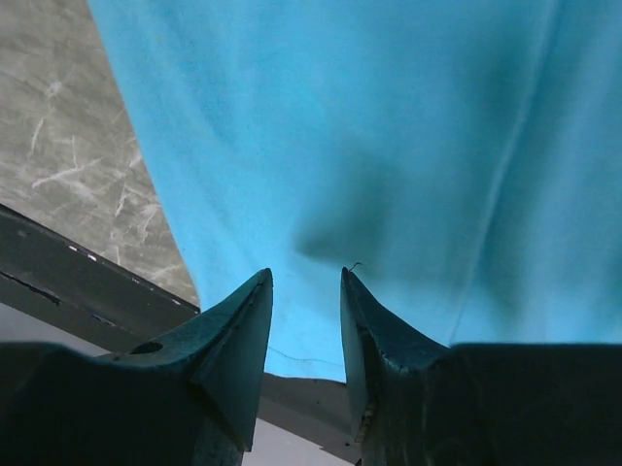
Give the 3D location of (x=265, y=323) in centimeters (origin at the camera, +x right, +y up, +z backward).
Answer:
(-1.9, -3.3, -13.6)

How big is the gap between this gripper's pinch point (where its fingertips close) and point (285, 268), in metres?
0.028

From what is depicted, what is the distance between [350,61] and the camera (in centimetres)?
10.8

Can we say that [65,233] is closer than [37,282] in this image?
Yes

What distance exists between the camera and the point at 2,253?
0.229 m

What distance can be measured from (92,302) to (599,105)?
0.275 meters

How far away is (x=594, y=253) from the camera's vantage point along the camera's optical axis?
134 mm

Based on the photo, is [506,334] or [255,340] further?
[506,334]

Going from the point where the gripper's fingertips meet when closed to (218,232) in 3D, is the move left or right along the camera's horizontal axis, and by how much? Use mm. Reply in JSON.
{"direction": "left", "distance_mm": 40}

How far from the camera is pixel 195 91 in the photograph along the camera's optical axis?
12.6cm

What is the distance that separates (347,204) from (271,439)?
30.7cm

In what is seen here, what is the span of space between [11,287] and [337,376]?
0.737 feet

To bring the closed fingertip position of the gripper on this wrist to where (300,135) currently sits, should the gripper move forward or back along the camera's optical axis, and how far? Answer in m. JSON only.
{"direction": "back", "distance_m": 0.021}

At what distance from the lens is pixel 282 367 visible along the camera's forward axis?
0.237m

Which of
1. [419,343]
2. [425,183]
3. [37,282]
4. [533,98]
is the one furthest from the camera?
[37,282]

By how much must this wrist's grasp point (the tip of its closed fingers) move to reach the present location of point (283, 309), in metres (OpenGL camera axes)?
(-0.013, -0.022, -0.047)

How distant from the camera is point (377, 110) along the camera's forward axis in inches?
4.58

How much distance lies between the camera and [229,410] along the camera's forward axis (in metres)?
0.086

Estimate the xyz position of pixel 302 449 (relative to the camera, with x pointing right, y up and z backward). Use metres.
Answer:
(-0.015, -0.208, -0.362)

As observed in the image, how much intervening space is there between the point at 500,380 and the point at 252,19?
108mm

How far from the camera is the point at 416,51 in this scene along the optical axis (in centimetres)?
10.3

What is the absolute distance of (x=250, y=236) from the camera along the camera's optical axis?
0.547 feet

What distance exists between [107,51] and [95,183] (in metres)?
0.069

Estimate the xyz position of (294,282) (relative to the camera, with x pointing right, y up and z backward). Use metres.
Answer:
(-0.011, -0.024, -0.181)

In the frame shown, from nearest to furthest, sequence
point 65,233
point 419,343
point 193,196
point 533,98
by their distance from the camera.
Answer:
point 419,343, point 533,98, point 193,196, point 65,233

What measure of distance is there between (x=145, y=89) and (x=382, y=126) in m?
0.081

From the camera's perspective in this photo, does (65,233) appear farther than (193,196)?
Yes
